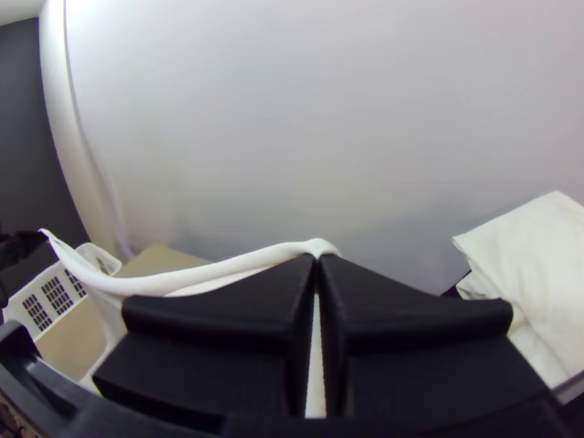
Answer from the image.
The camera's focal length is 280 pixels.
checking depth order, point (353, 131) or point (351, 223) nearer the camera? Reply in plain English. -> Going with point (353, 131).
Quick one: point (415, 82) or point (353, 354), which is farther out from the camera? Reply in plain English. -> I'd go with point (415, 82).
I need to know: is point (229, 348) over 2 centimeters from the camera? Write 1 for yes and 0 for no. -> 1
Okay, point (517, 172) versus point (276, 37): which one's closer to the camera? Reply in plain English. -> The closer one is point (517, 172).
